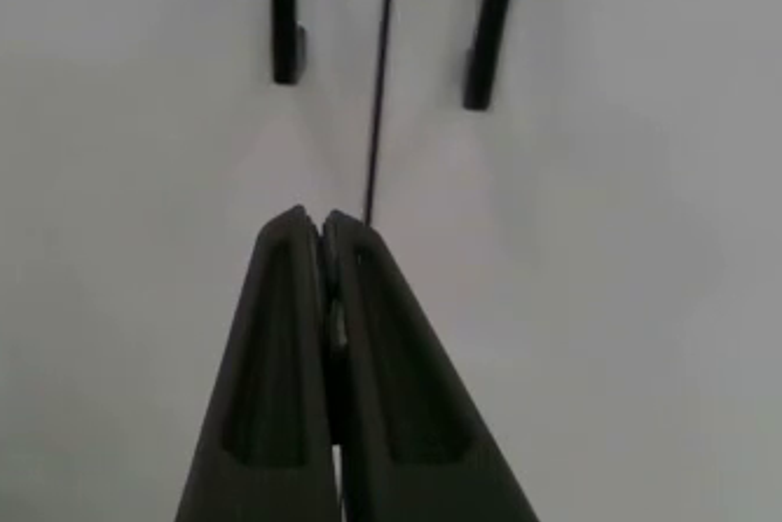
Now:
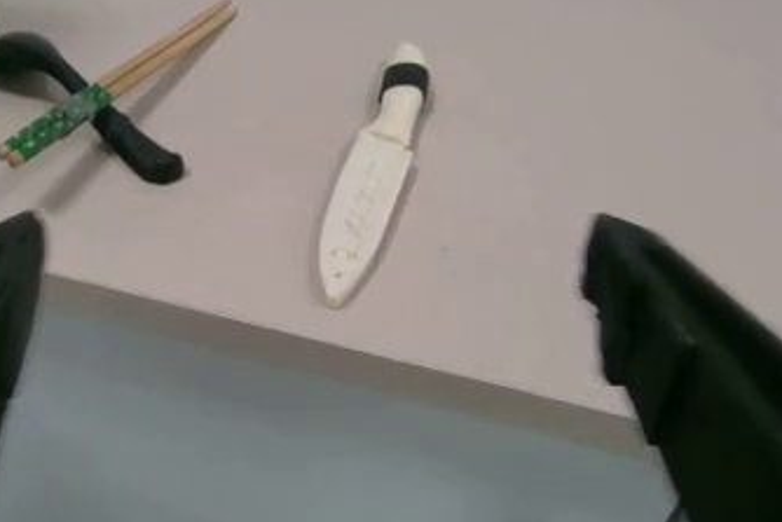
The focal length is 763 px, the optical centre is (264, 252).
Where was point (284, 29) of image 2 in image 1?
out of view
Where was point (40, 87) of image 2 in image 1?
out of view
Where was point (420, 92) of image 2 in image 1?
out of view
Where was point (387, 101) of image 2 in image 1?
out of view
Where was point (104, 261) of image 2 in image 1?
out of view
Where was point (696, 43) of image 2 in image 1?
out of view
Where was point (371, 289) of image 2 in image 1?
out of view
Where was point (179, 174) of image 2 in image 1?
out of view
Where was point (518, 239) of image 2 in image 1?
out of view
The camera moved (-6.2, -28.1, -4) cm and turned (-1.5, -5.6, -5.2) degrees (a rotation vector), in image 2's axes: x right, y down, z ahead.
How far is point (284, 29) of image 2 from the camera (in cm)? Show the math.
Match in image 1: out of view, so can't triangulate
Depth ≈ 46.8 cm
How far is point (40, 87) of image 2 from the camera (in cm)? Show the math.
Match in image 1: out of view, so can't triangulate
Depth ≈ 40.6 cm
